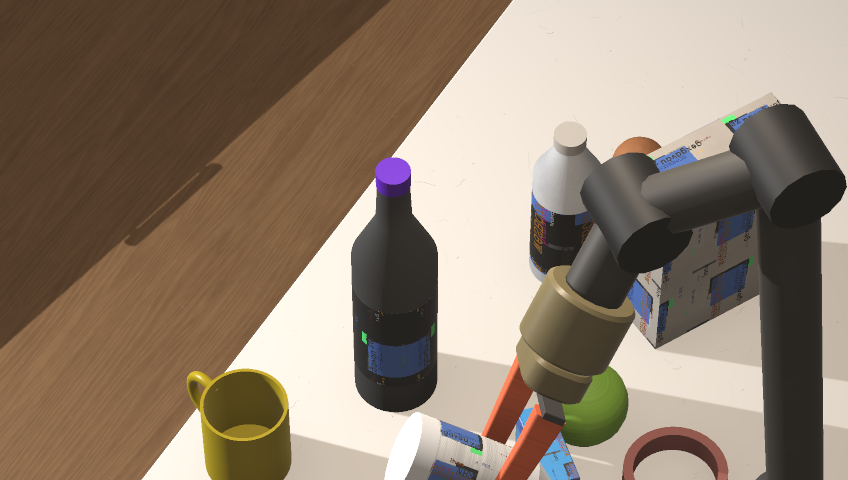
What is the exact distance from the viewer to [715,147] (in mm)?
2851

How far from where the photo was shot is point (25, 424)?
3.98 metres

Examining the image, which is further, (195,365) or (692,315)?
(195,365)

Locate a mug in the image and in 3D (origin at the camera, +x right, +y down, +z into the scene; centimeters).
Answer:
(243, 424), at (-16.4, 16.8, 291.4)

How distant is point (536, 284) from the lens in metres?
3.02

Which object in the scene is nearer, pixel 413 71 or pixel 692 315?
pixel 692 315

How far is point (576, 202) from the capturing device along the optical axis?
9.558ft

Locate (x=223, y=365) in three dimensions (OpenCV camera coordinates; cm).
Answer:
(-25.2, 15.8, 403.1)

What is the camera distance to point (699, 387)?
2944 mm

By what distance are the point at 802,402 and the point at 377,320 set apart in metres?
0.47

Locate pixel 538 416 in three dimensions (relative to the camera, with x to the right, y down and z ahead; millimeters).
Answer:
(84, 130, 2360)

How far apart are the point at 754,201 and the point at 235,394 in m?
0.73

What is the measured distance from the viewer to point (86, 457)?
3.94m

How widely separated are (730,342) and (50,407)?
49.87 inches

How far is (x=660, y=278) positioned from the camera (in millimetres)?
2888

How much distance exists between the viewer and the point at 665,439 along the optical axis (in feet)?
9.47

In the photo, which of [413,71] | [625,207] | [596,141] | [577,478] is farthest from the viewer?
[413,71]

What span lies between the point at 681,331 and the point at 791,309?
23.04 inches
